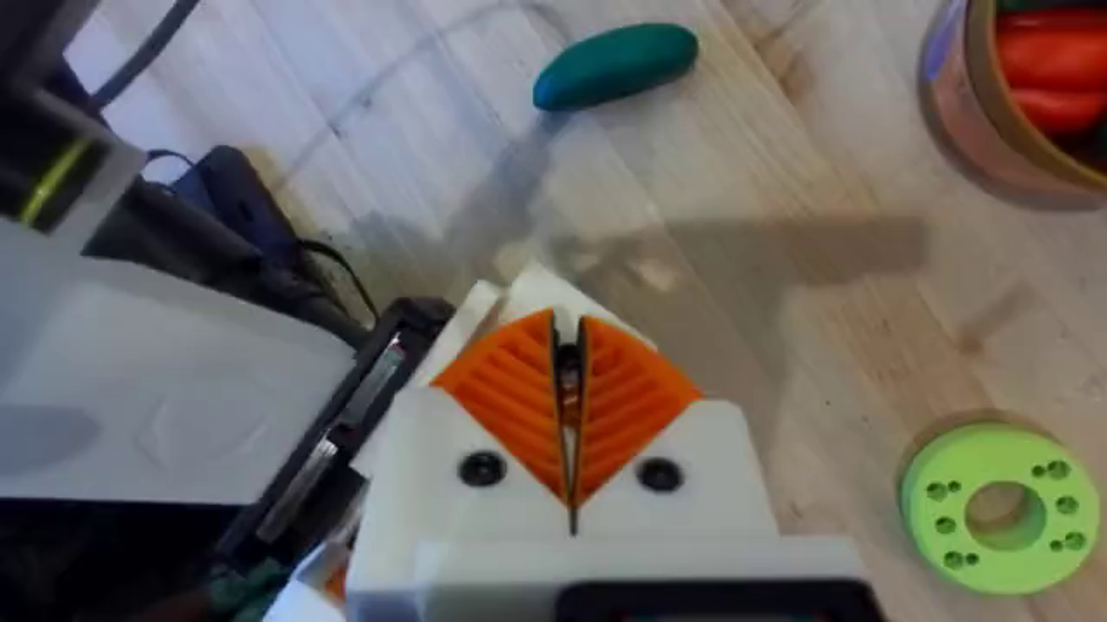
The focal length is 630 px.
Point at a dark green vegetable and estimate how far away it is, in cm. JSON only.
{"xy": [616, 64], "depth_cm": 32.8}
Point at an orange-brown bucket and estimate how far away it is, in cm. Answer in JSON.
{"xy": [960, 120], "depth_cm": 28.8}
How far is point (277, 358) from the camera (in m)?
0.171
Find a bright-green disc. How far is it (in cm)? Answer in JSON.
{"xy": [993, 501], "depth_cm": 34.5}
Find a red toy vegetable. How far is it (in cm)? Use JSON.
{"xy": [1047, 50], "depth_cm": 26.8}
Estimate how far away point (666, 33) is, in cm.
32.7
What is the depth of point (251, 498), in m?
0.183
